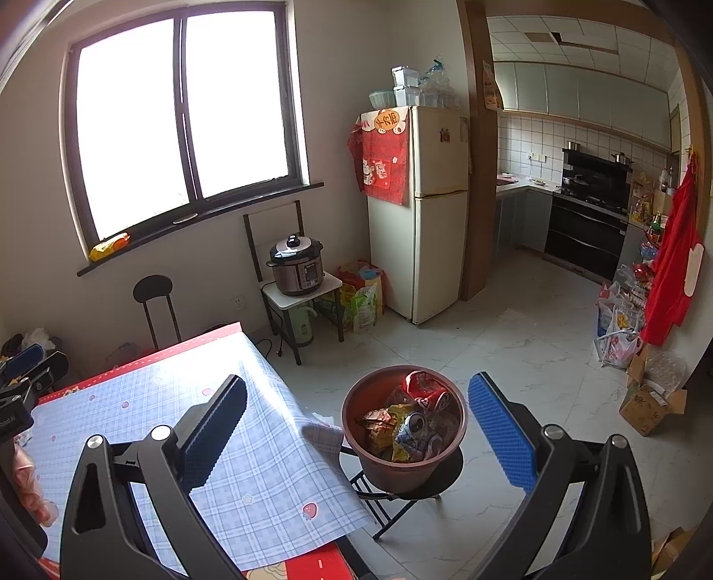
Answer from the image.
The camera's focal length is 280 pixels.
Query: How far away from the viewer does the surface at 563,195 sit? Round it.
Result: about 209 centimeters
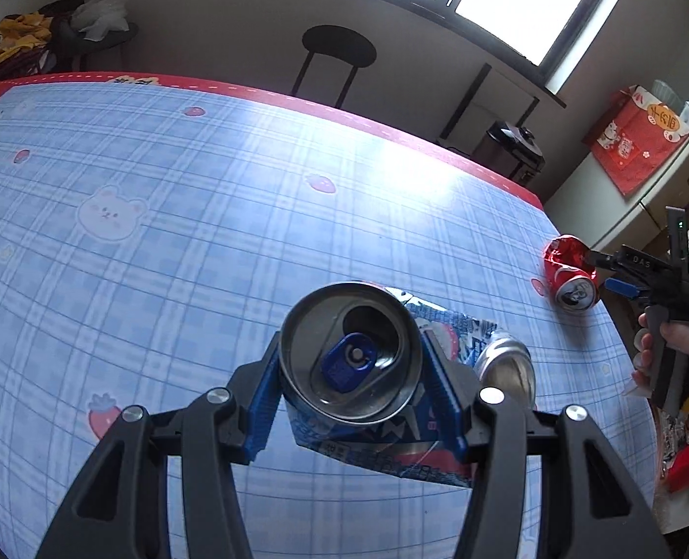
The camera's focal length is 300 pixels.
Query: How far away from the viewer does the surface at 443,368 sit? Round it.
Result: about 9 centimeters
